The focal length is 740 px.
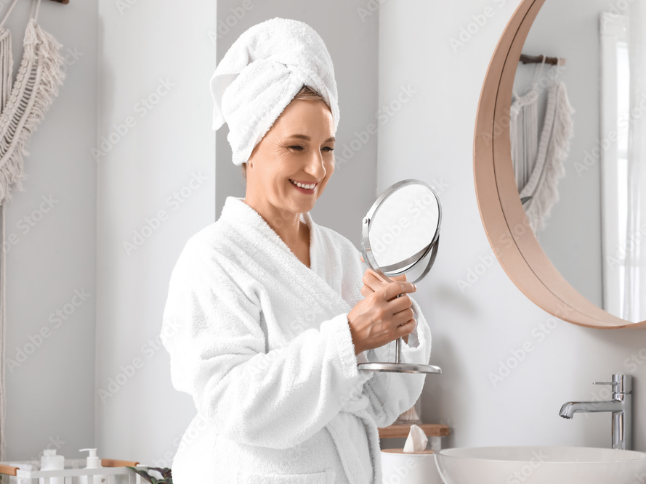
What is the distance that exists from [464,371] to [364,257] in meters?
0.70

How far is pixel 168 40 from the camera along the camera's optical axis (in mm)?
2059

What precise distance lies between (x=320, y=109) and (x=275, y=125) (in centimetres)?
7

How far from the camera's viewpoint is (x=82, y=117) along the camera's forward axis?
2.38 meters

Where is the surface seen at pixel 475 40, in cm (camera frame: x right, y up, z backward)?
(35, 46, -171)

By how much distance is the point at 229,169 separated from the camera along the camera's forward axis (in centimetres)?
181

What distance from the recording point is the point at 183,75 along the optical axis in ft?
6.52

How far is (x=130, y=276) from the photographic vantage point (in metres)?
2.20

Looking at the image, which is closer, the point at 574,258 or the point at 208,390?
the point at 208,390

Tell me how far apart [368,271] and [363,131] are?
1.02m

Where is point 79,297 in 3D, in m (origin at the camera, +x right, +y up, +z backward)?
(-0.77, -0.18, -2.35)

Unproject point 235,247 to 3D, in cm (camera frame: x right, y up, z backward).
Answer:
(-13, -1, -110)

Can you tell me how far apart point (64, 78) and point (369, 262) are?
5.19 ft

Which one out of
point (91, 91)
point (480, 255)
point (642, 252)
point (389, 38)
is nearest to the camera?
point (642, 252)

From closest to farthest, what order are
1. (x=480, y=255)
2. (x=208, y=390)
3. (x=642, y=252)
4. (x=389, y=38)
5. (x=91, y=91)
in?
(x=208, y=390), (x=642, y=252), (x=480, y=255), (x=389, y=38), (x=91, y=91)

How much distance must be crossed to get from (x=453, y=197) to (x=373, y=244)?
0.68 m

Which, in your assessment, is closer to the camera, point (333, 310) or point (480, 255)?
point (333, 310)

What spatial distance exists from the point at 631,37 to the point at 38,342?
72.0 inches

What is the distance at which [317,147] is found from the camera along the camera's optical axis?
1.12m

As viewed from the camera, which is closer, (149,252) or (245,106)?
(245,106)

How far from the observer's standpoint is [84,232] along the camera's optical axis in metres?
2.37

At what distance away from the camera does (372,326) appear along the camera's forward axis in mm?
946

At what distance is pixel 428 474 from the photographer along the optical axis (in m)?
1.46
